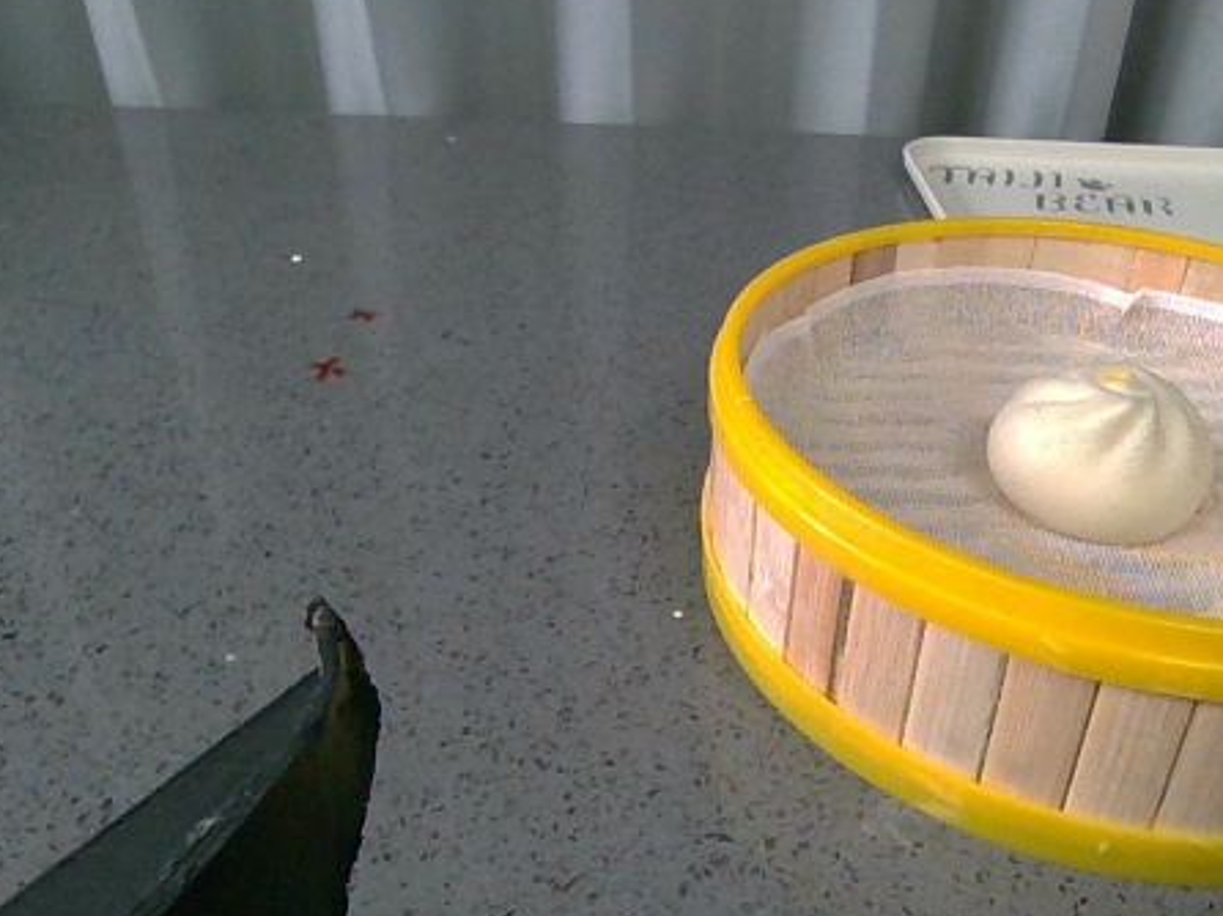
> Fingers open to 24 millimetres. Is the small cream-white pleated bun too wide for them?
Yep.
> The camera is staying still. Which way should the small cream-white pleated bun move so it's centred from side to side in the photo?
Left.
